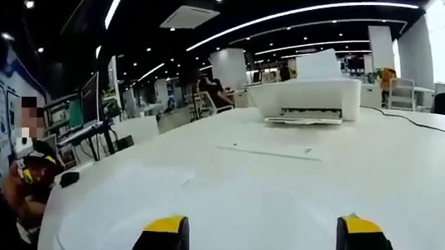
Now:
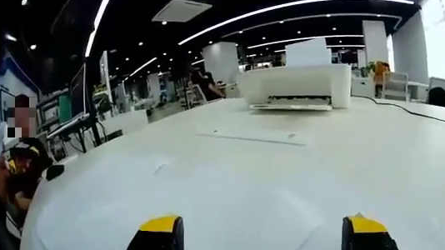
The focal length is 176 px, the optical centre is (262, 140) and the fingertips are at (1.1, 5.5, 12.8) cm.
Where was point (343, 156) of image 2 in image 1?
[355, 170]
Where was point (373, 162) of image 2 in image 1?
[381, 175]
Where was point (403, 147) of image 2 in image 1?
[408, 160]
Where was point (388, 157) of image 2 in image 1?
[395, 170]
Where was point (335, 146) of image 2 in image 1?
[348, 160]
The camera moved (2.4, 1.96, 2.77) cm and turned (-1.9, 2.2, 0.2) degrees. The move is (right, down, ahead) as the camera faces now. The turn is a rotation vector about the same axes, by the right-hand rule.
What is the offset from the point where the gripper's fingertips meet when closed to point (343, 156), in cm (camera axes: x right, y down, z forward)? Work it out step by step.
Match in image 1: (355, 170)
Lens distortion: too large to triangulate
Depth by eye ≈ 24.1 cm
Right of the camera ≈ 12.2 cm
Down from the camera ≈ 2.4 cm
Offset = (right, down, depth) - fingertips = (12.2, 2.4, 24.1) - (1.1, 5.5, 12.8) = (11.1, -3.1, 11.3) cm
Is that point where the fingertips would close? no
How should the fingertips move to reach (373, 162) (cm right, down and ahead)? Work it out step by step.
Match in image 1: (381, 175)
Lens distortion: too large to triangulate
Depth by eye ≈ 21.1 cm
Right of the camera ≈ 15.8 cm
Down from the camera ≈ 3.1 cm
Offset = (right, down, depth) - fingertips = (15.8, 3.1, 21.1) - (1.1, 5.5, 12.8) = (14.7, -2.4, 8.3) cm
Is that point where the fingertips would close? no
